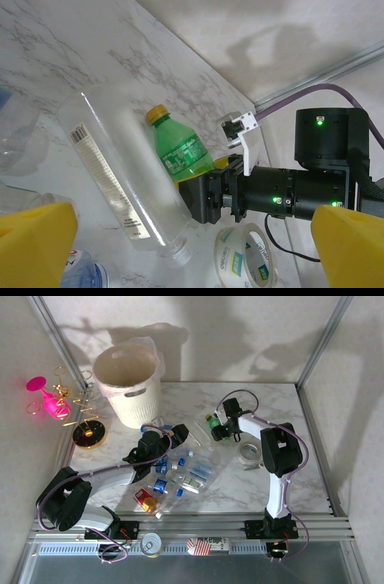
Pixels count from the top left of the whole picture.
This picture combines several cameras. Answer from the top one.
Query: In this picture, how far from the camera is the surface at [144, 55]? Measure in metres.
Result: 0.397 m
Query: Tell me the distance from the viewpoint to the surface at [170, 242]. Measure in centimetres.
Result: 23.0 cm
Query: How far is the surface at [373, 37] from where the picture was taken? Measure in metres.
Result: 0.606 m
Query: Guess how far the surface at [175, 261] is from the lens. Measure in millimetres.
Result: 249 mm
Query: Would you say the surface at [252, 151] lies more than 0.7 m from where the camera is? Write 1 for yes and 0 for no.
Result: 0
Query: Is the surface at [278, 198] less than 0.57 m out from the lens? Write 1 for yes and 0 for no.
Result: 1
